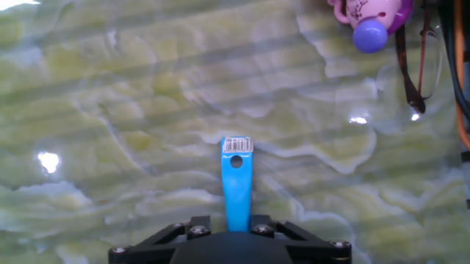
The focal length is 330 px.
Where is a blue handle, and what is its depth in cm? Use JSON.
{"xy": [237, 145], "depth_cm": 25.6}
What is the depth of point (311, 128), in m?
0.268
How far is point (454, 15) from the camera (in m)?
0.257
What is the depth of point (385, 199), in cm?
27.2
